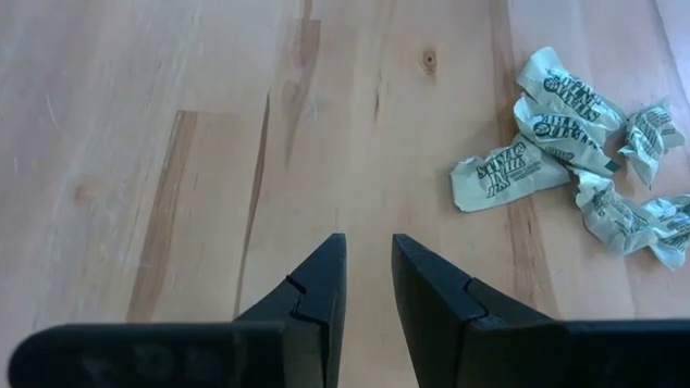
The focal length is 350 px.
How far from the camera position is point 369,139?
0.175 m

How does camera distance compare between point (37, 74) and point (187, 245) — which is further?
point (37, 74)

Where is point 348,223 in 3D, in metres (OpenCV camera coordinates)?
(0.002, 0.013, 0.162)

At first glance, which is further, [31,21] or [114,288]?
[31,21]

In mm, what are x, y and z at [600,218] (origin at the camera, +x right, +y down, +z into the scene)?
(118, 12, 163)

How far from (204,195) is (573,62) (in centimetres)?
21.0

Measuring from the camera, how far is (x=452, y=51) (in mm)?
195

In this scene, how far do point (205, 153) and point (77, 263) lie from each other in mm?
71

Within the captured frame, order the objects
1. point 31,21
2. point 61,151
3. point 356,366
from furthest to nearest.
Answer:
1. point 31,21
2. point 61,151
3. point 356,366

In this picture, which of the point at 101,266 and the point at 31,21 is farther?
the point at 31,21

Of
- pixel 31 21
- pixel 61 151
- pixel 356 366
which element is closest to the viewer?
pixel 356 366

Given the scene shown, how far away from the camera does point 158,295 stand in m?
0.147

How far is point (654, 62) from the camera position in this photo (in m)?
0.202

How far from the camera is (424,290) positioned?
79 mm

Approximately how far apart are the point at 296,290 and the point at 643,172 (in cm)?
18.3

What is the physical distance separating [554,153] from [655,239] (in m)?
0.058

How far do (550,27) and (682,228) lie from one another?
126 mm

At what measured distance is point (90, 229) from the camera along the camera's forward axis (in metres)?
0.154

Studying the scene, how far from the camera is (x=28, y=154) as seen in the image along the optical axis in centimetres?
16.3

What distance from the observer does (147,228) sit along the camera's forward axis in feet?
0.511

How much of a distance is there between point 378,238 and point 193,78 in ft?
0.406

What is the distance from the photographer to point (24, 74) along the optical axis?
0.176m

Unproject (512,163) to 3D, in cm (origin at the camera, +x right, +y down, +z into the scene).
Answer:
(8.0, -1.5, 17.0)
